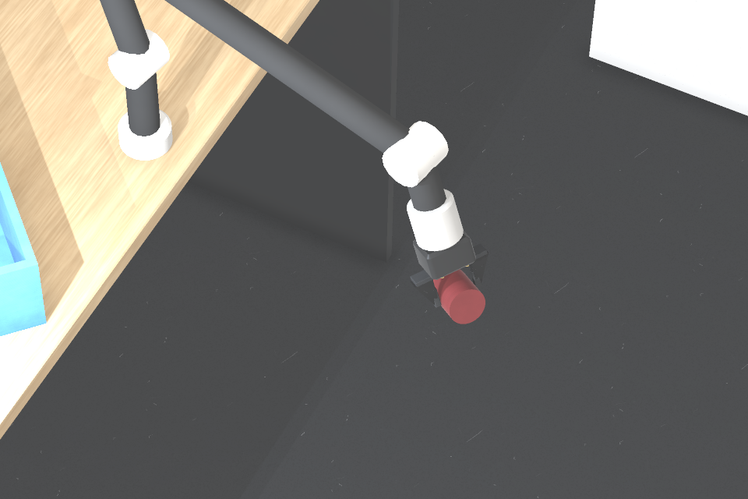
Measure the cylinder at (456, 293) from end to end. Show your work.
True size ≈ 6.3 cm
Edges: (443, 278), (476, 317)
Apparent size = √((476 − 443)² + (317 − 278)²) = 51 px
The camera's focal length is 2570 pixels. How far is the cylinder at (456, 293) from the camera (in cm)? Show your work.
Depth = focal length × true size / apparent size = 2570 × 6.3 / 51 = 317.5 cm
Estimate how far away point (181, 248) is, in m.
4.43
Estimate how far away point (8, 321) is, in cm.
320.9
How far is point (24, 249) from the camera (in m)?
3.16
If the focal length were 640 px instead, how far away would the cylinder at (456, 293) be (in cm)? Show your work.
Depth = focal length × true size / apparent size = 640 × 6.3 / 51 = 79.1 cm
